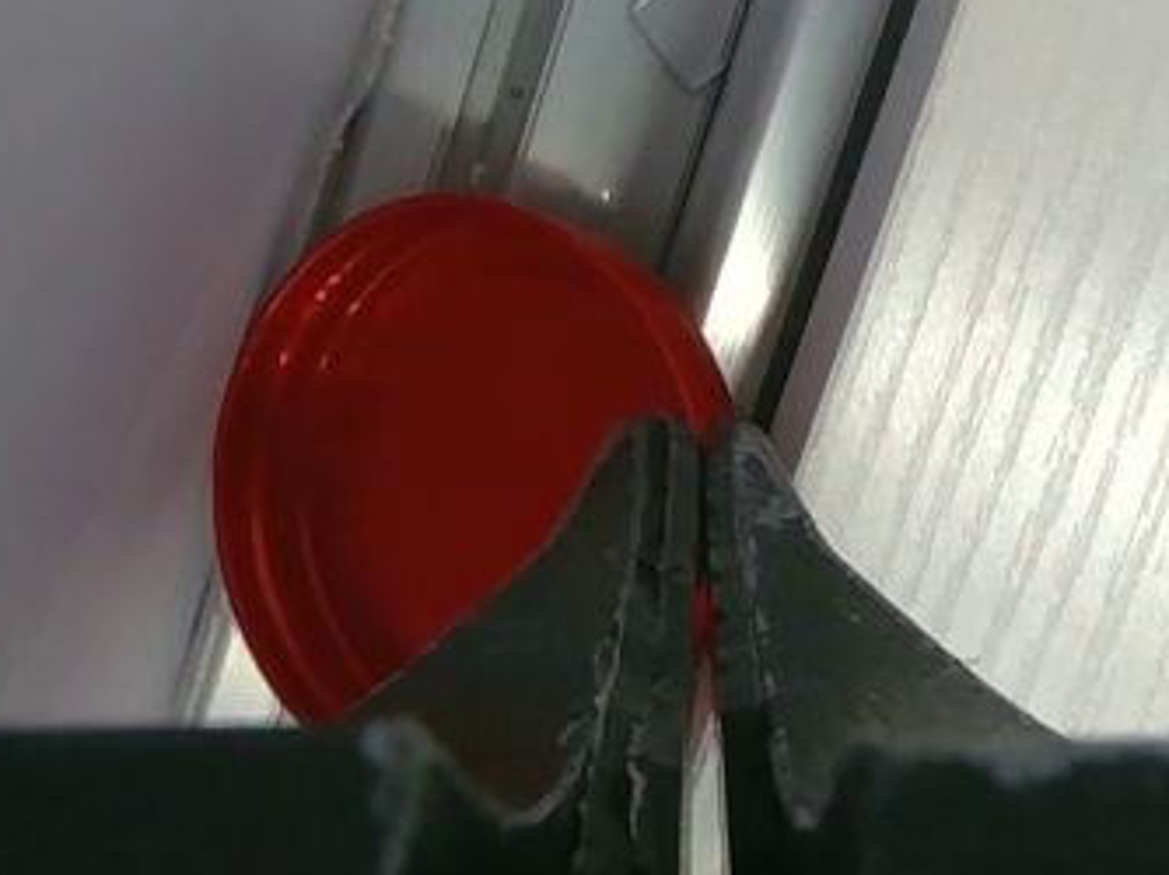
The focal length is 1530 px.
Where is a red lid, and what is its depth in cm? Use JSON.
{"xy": [463, 341], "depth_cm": 16.5}
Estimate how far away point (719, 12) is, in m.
0.18
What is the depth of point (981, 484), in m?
0.15
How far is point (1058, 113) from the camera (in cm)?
15.0
